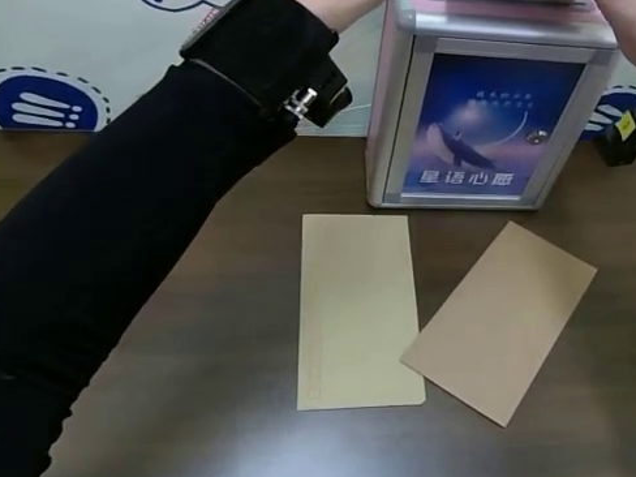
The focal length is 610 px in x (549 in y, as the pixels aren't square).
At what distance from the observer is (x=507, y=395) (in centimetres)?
54.7

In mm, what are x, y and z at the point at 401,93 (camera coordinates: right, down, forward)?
(71, -139, 514)

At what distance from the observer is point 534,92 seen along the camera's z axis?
50.9 cm

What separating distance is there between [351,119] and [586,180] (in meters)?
0.29

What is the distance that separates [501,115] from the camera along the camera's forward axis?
21.14 inches

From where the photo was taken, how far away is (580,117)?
532 millimetres

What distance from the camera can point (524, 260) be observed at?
608 mm

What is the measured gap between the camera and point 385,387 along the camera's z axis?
1.796ft

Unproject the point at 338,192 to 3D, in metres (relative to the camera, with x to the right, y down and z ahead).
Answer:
(0.023, -0.058, 0.693)

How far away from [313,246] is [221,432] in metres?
0.20

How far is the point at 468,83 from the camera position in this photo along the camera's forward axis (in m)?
0.50

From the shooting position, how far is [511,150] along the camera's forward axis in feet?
1.91

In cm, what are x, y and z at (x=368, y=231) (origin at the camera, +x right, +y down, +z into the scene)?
(5.3, -0.7, 64.6)

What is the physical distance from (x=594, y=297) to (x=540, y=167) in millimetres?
160

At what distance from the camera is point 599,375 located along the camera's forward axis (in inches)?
21.94
